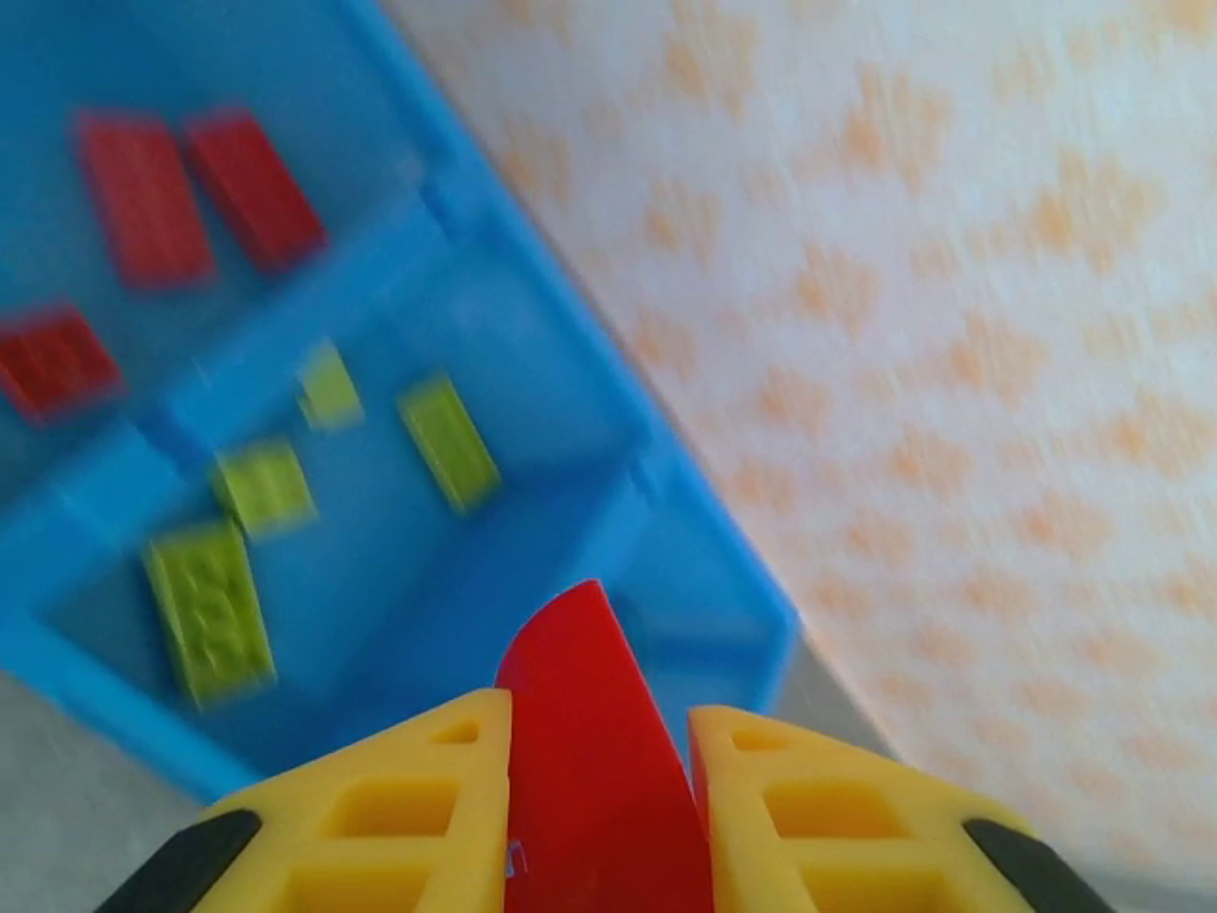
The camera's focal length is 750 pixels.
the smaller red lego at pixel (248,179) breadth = 36 millimetres
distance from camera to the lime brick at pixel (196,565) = 293 millimetres
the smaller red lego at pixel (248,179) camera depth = 329 millimetres
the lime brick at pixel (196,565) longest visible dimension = 68 millimetres
